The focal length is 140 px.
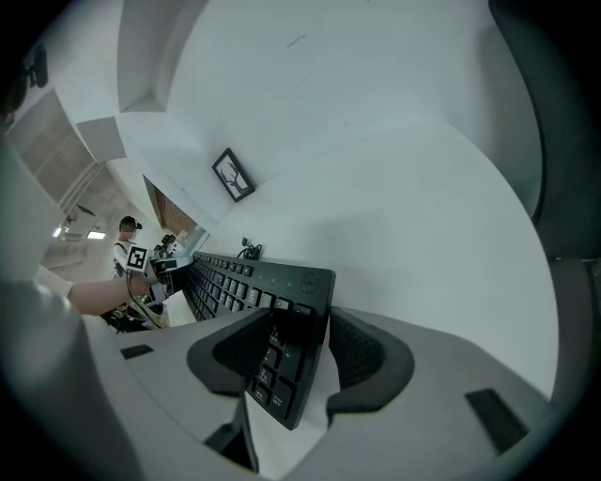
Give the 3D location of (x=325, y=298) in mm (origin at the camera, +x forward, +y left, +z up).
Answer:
(98, -19, -44)

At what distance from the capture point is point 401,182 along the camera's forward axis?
0.15 meters

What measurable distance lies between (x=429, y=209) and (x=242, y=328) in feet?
0.62

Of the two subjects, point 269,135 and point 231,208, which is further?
point 231,208

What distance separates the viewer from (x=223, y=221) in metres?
0.57

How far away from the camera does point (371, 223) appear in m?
0.15

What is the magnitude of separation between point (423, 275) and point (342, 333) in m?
0.08

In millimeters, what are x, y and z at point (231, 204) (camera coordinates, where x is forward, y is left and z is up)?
(640, 332, 161)

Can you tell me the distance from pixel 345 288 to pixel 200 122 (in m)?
0.69

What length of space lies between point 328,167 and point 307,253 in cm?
21.6

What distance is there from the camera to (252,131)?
14.83 inches

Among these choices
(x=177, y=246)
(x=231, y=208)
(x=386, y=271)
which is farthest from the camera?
(x=177, y=246)

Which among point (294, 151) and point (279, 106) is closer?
point (279, 106)

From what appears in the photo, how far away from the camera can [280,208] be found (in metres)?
0.30

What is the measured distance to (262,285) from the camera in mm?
126

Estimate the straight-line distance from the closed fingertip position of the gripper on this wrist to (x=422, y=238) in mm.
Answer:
132

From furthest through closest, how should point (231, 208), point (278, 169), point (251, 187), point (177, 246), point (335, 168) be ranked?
point (177, 246) > point (231, 208) > point (251, 187) > point (278, 169) > point (335, 168)

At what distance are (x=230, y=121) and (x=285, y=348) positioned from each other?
1.905 ft

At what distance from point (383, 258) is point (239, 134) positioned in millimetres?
538

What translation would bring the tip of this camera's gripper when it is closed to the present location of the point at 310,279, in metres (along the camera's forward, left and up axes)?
(0.001, -0.015, 0.021)

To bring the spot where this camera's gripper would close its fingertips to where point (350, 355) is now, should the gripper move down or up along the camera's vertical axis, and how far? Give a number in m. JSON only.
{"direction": "down", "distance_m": 0.020}

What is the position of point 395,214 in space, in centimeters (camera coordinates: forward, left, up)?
(13.7, -10.4, 2.5)

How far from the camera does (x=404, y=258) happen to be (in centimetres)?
11.2

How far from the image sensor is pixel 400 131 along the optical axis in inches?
8.83

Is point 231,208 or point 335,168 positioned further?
point 231,208

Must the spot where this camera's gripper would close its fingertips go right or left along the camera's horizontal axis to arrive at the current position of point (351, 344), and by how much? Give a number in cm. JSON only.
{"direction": "right", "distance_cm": 3.8}

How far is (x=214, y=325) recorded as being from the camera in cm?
6.6
